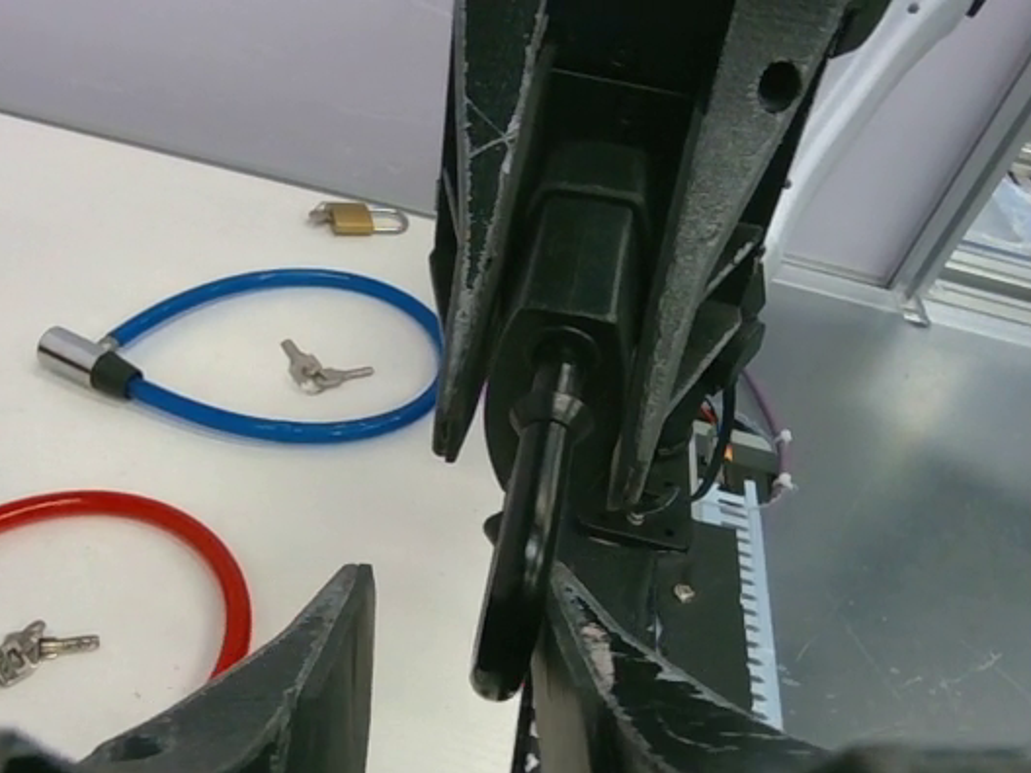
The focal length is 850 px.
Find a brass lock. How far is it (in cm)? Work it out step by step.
Location: (356, 219)
Edges: (309, 218), (407, 218)
Span in the image = 407 - 309 = 98 px
True span ≈ 8.0 cm
Distance = focal length × true span / span in the image = 850 × 8.0 / 98 = 69.4 cm
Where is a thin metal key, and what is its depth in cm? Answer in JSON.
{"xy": [28, 649], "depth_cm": 37.8}
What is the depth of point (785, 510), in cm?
54.1
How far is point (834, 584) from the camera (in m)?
0.502
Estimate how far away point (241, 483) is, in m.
0.476
